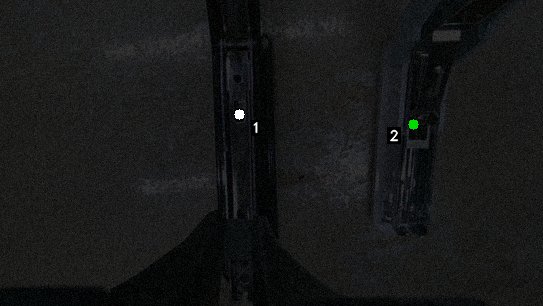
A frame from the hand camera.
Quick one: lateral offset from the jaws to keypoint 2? right 3.2 inches
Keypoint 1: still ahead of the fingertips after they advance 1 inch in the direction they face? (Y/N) Y
